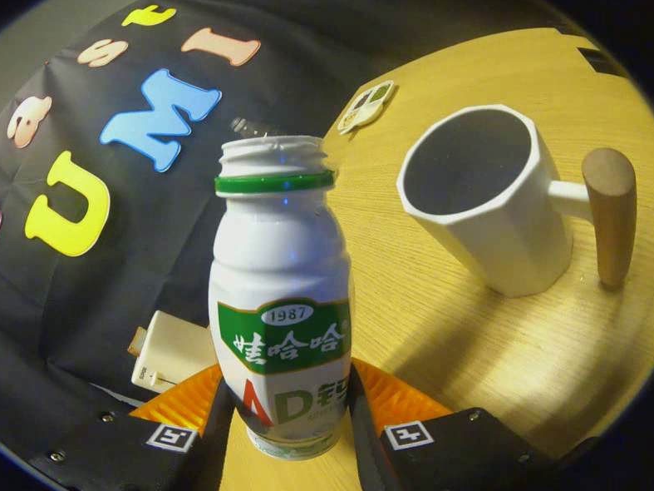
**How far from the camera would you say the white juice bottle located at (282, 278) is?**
8.0cm

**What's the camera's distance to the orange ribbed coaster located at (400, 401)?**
9.2cm

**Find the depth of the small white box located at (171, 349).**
37.9cm

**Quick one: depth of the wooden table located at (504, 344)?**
13.8cm

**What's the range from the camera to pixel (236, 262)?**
8.0cm

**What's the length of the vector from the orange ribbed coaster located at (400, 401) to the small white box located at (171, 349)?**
43.8cm

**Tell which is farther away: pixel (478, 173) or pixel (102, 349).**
Pixel (102, 349)

